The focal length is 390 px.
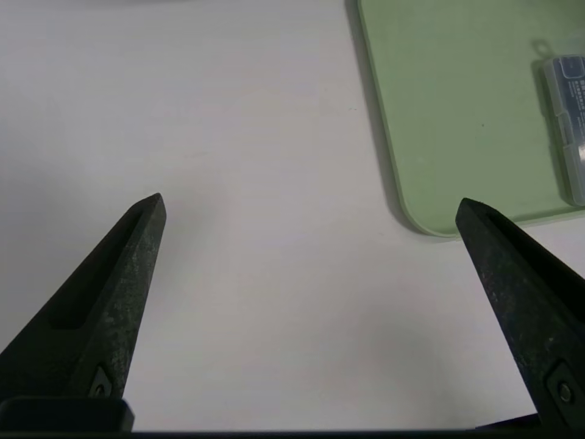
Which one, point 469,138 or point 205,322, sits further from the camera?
point 469,138

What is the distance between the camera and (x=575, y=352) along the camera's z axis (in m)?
0.076

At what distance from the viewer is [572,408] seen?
3.05 inches

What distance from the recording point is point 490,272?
0.108 metres

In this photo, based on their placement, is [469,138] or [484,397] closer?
[484,397]

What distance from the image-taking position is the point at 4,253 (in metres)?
0.269

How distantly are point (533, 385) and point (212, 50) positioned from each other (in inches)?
11.96

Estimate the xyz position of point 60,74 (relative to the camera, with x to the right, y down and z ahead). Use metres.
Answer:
(-0.177, -0.110, 0.292)

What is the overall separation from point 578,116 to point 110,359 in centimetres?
38.0

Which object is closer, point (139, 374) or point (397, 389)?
point (139, 374)

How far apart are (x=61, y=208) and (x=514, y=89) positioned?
0.373m

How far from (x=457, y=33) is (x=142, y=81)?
26.4 cm

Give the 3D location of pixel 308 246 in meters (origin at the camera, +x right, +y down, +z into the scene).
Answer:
(0.012, 0.020, 0.297)

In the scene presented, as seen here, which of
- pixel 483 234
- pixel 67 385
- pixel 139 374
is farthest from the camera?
pixel 139 374

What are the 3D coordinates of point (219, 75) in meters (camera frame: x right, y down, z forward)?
(-0.058, -0.114, 0.308)

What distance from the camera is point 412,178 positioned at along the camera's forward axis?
1.027 feet

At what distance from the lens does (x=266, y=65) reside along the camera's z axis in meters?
0.314

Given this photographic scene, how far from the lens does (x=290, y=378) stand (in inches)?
11.07

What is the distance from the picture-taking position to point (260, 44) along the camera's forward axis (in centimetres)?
31.6

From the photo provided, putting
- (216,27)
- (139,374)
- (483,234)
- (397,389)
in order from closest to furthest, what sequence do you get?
(483,234) → (139,374) → (397,389) → (216,27)

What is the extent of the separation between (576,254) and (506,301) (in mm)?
284

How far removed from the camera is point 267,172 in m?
0.301

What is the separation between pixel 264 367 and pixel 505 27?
34.7 cm
